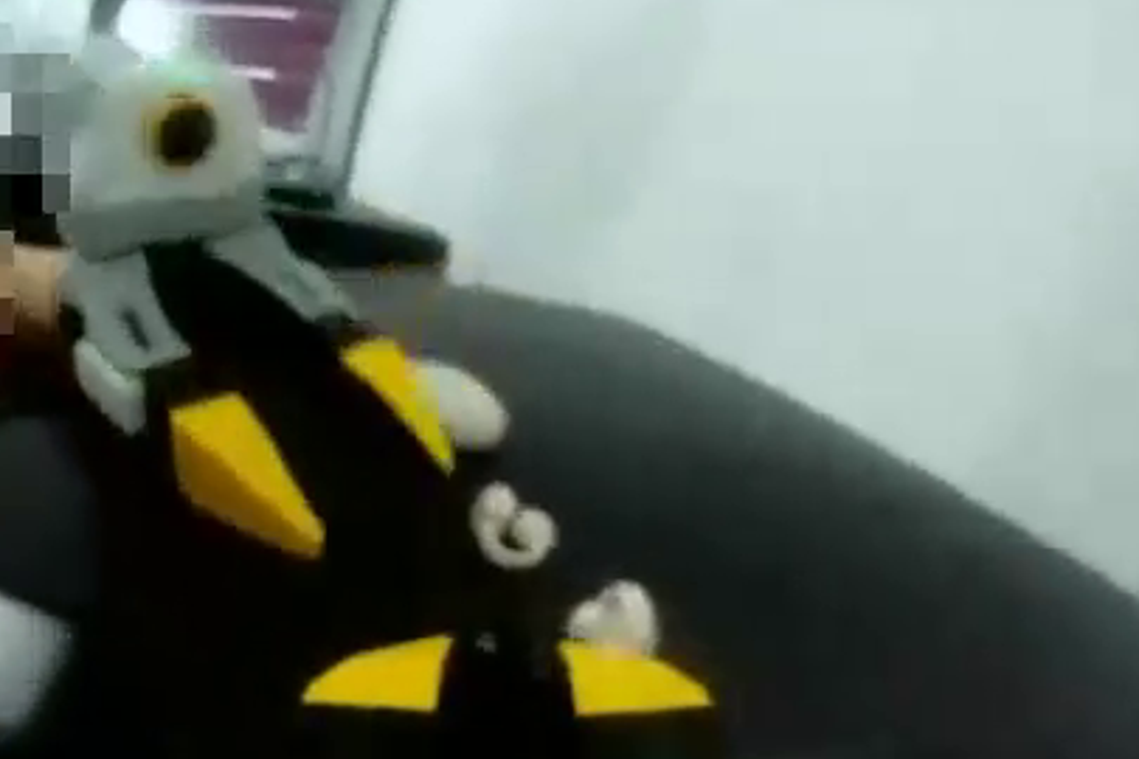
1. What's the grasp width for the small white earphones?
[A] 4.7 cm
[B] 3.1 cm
[B]
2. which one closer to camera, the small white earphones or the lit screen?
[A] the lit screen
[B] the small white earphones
[B]
